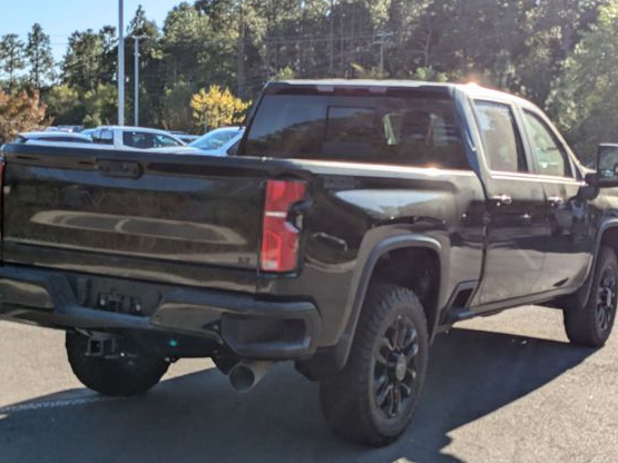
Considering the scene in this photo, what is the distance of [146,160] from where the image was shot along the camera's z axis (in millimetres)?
4102

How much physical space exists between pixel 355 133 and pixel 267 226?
2.19 metres

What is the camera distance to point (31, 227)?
177 inches

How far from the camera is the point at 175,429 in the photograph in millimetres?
4939

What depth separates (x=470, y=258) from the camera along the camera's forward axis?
5180mm

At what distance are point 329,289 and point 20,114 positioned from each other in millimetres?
28678

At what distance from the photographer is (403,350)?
15.6 feet

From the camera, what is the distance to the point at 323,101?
5.92 meters

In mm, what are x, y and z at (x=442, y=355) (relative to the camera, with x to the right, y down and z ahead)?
(1081, 1005, 6988)

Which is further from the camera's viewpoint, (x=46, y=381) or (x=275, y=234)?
(x=46, y=381)

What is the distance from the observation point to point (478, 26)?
74220mm

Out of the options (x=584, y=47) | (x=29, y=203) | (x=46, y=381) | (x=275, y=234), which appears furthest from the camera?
(x=584, y=47)

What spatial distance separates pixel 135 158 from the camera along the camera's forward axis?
4.14m

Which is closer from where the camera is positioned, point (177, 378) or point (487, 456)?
point (487, 456)

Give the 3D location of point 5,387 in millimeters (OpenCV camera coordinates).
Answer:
(-1965, 1011, 5579)

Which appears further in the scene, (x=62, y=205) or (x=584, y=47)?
(x=584, y=47)

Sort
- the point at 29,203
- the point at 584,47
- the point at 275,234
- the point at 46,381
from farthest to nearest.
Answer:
the point at 584,47 → the point at 46,381 → the point at 29,203 → the point at 275,234

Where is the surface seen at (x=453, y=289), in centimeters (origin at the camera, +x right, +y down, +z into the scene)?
(86, 35, 510)

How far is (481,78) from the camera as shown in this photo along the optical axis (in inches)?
2823

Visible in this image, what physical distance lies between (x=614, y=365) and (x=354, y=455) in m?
3.01

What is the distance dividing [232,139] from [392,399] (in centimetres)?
1170

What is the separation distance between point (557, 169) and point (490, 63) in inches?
2722

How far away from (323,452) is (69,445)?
1.35 metres
